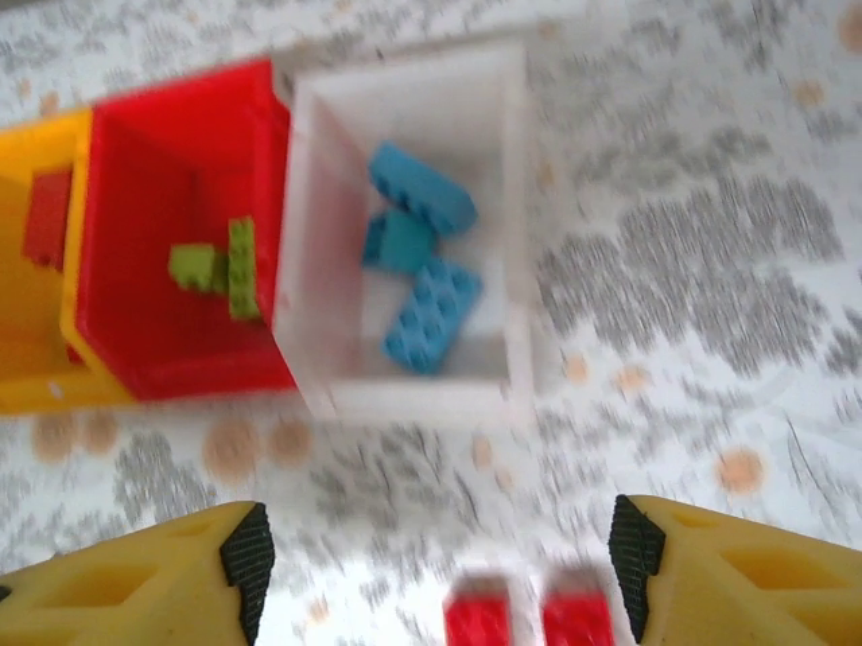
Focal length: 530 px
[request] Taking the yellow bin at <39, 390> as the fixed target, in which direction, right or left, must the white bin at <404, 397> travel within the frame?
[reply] left
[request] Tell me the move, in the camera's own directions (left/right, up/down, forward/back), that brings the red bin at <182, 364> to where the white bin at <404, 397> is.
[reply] right: 13.0 cm; down: 1.4 cm; back: 3.5 cm
